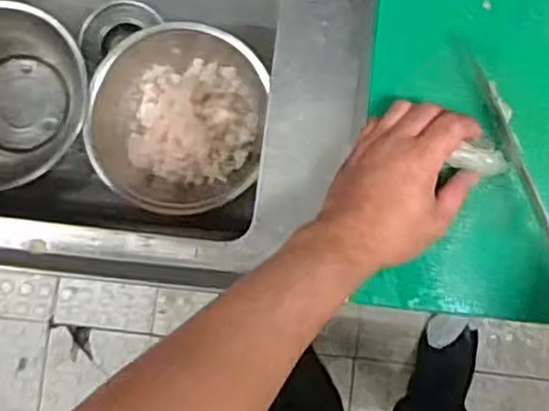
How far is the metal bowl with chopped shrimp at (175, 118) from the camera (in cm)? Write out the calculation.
Opposite edges: (175, 21), (175, 215)
True size ≈ 25.6 cm
Size in pixels = 215 - 21 = 194 px
Focal length ≈ 740 px
Distance = focal length × true size / size in pixels = 740 × 25.6 / 194 = 97.6 cm
